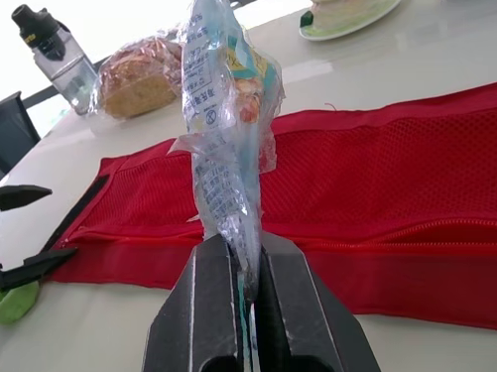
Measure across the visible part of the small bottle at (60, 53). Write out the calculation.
True size ≈ 8.3 cm
Opposite edges: (39, 68), (77, 42)
Size in the image = √((77 − 39)² + (68 − 42)²) = 46 px
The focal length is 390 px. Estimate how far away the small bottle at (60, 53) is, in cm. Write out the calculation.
Distance from the camera = focal length × true size / size in the image = 390 × 8.3 / 46 = 70.4 cm
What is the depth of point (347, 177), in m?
0.260
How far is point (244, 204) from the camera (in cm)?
8.8
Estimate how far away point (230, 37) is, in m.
0.103
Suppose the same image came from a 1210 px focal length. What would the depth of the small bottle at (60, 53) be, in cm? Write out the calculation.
Distance from the camera = focal length × true size / size in the image = 1210 × 8.3 / 46 = 218.3 cm
